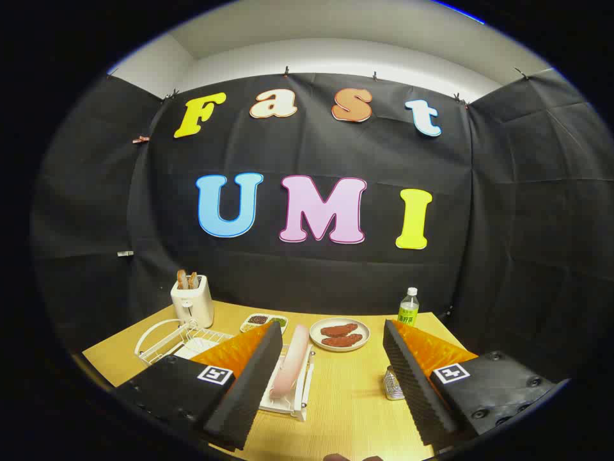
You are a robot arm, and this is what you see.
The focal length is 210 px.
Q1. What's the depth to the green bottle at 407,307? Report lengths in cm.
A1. 53.2 centimeters

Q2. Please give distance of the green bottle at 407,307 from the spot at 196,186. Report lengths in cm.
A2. 100.0 centimeters

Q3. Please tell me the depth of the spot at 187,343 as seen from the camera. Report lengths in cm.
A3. 47.7 centimeters

